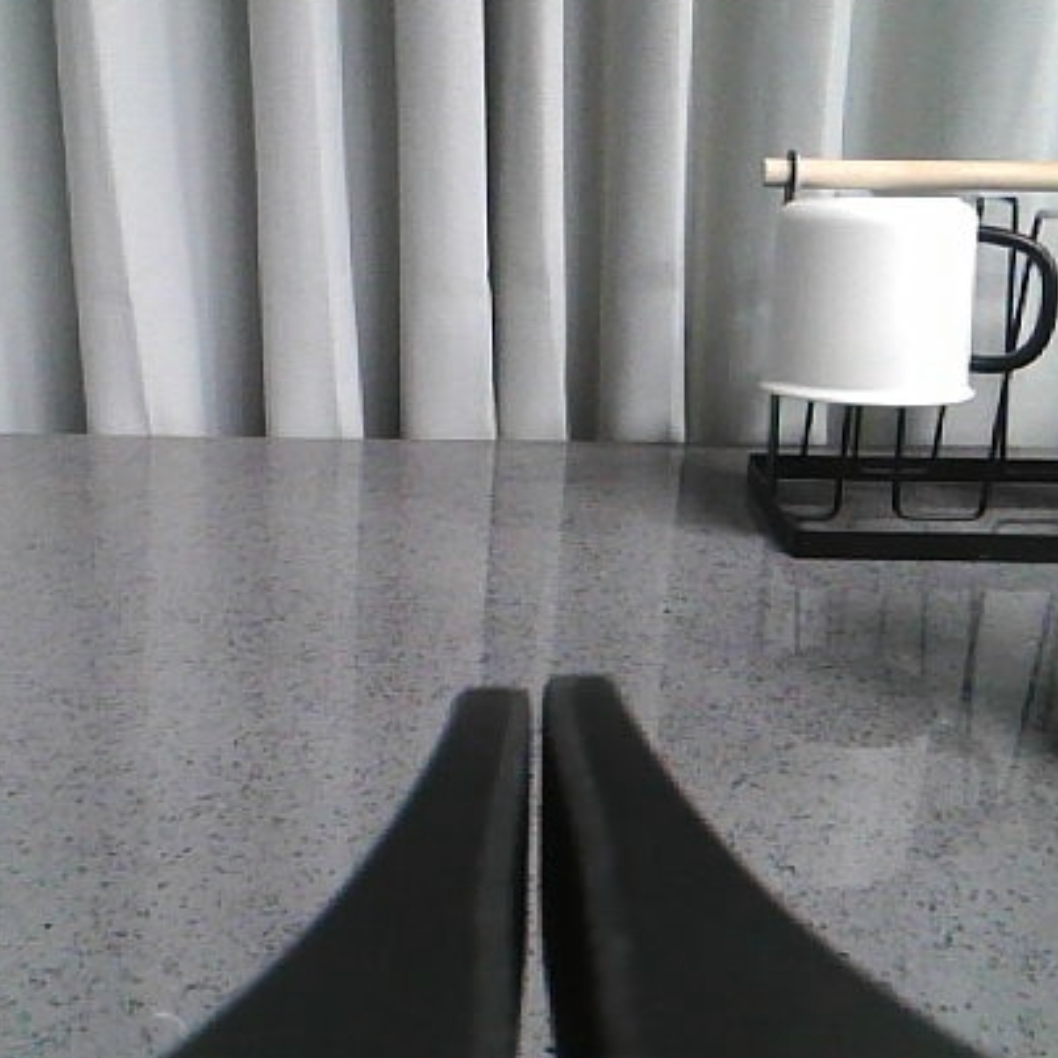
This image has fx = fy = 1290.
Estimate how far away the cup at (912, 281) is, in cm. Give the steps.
True size ≈ 8.7 cm
Endpoints: (905, 404), (917, 199)
Size in pixels = √((917 - 905)² + (404 - 199)²) = 205 px
Distance = focal length · true size / size in pixels = 1290 · 8.7 / 205 = 54.7 cm
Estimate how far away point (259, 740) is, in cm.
41.8
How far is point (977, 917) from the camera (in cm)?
33.6
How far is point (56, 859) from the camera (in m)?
0.353
